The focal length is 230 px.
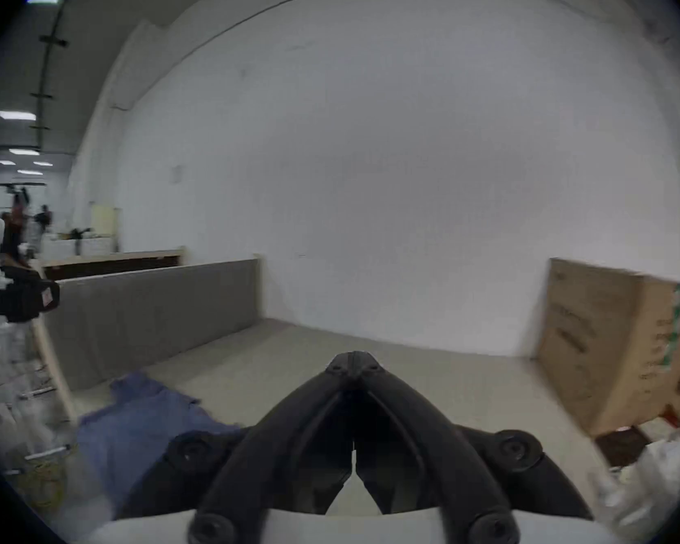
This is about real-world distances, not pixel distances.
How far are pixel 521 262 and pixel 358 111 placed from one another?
3.381 feet

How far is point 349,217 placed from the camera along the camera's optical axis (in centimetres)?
104.9

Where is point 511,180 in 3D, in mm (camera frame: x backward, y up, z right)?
(-764, 385, 734)

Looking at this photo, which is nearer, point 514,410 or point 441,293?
point 514,410

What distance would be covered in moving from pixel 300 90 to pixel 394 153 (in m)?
0.676

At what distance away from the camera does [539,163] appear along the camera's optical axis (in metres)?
0.686

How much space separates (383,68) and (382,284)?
1105 millimetres

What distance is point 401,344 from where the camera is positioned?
1.024 m

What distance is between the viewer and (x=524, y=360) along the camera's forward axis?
0.752m

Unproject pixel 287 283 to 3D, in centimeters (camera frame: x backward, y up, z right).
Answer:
(-121.7, -6.1, -28.2)

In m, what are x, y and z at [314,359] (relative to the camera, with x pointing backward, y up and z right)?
(-0.881, -0.347, -0.105)

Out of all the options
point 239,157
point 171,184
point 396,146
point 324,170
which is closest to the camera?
point 396,146

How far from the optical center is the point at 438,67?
2.530 feet

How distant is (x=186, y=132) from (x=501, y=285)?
2303 millimetres

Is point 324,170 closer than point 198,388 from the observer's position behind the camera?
No

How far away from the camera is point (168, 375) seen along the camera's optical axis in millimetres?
629

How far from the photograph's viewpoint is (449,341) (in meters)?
0.969

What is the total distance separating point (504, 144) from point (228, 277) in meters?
1.396

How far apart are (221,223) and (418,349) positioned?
1317 mm

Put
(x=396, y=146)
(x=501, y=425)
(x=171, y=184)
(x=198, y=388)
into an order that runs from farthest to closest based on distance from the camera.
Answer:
(x=171, y=184), (x=396, y=146), (x=198, y=388), (x=501, y=425)

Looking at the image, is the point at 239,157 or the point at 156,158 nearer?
the point at 239,157

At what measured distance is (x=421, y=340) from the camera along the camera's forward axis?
101.9cm

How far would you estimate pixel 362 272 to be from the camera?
1073 mm
